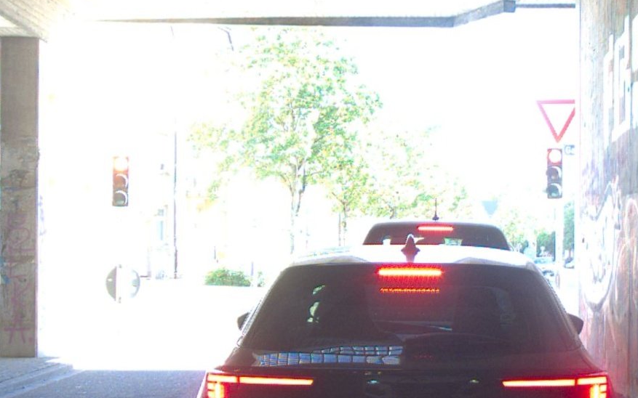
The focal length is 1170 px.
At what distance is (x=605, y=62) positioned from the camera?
13398 mm

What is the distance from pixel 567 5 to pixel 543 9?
0.33 m

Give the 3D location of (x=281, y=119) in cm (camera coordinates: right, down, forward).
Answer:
(-176, -372, 5878)

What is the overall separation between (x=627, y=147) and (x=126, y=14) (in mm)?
8301

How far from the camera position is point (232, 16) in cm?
1761

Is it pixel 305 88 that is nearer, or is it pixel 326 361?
pixel 326 361

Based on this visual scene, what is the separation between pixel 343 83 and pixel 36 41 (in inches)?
1550

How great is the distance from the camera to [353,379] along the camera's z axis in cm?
434

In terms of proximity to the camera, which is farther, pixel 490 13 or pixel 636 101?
pixel 490 13

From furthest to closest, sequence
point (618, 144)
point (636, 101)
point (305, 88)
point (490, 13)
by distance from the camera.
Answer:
1. point (305, 88)
2. point (490, 13)
3. point (618, 144)
4. point (636, 101)

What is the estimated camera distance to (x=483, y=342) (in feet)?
14.3

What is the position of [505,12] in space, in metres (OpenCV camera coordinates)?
(2.62, -2.51, 16.47)

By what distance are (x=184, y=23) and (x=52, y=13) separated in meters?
2.26

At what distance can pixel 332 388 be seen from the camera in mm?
4353

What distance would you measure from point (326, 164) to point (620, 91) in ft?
159

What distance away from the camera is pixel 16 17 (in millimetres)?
15031

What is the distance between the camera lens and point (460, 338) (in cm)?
433

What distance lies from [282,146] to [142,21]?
37.0 meters

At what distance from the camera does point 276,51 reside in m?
55.1

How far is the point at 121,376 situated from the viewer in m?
14.6

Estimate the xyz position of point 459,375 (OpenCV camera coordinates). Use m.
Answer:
(0.51, 0.61, 4.24)

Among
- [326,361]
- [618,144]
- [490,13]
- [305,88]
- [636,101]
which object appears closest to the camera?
[326,361]
